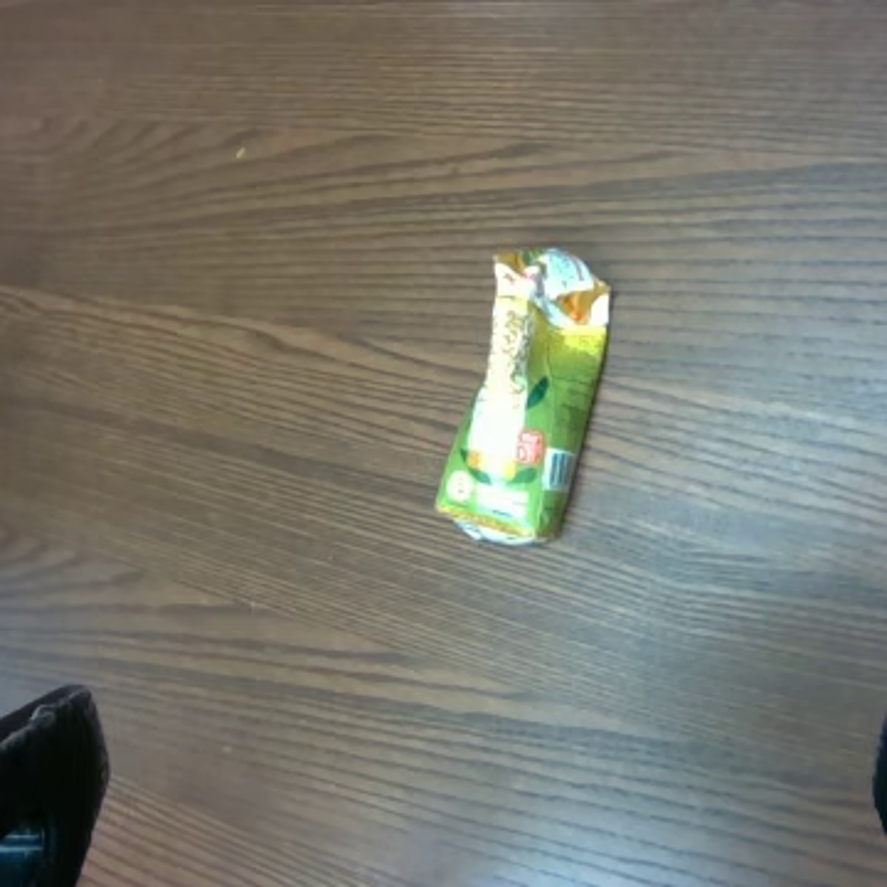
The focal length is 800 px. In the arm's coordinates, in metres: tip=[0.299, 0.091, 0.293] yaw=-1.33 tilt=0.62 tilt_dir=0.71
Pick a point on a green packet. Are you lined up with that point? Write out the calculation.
Green packet: at (506, 481)
Where the gripper would land, going straight down: (684, 582)
Error right in the picture: about -0.076 m
Error up in the picture: about 0.046 m
Picture right, in the arm's axes = (cos(yaw), sin(yaw)) = (cos(-1.33), sin(-1.33)) = (0.238, -0.971)
Picture up, in the arm's axes = (-sin(yaw), cos(yaw)) = (0.971, 0.238)
Move = error right * picture right + error up * picture up = -0.076 * (0.238, -0.971) + 0.046 * (0.971, 0.238) = (0.027, 0.085) m
Goal = tip + move = (0.299, 0.091) + (0.027, 0.085) = (0.326, 0.176) m
Distance to move = sqrt(0.027^2 + 0.085^2) = 0.089 m
Lined up (within 0.02 m)? 0.089 >= 0.02, so no
